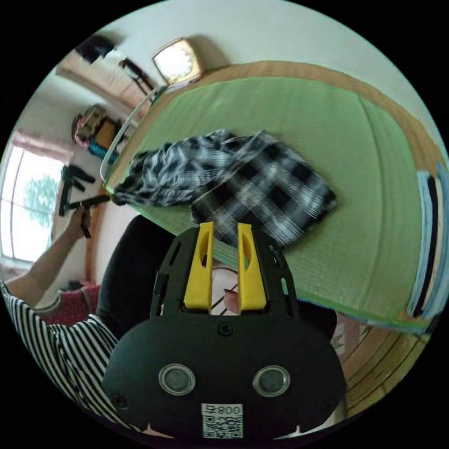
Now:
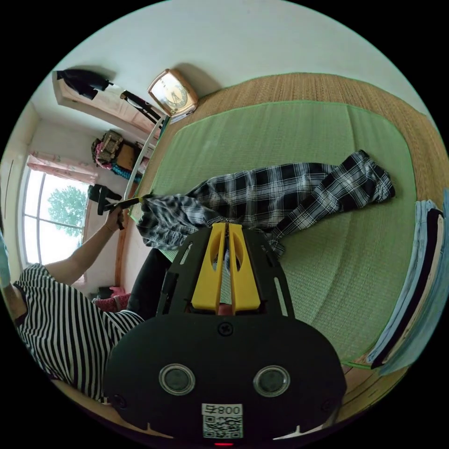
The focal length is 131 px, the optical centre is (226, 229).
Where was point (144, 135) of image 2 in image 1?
[129, 111]
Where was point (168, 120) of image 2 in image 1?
[163, 90]
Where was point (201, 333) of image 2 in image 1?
on the gripper
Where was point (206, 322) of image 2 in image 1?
on the gripper
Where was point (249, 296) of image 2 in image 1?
moved
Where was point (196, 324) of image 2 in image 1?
on the gripper
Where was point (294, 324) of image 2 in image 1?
on the gripper
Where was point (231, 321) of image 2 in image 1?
on the gripper
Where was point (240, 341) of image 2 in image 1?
on the gripper
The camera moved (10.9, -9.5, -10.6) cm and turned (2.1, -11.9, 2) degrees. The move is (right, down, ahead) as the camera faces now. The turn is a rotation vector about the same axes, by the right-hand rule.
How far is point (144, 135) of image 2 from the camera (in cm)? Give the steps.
Match in image 1: (129, 111)
Lens distortion: too large to triangulate
Depth ~ 151.5 cm
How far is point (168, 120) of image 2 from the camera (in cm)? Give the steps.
Match in image 1: (163, 90)
Lens distortion: too large to triangulate
Depth ~ 90.0 cm
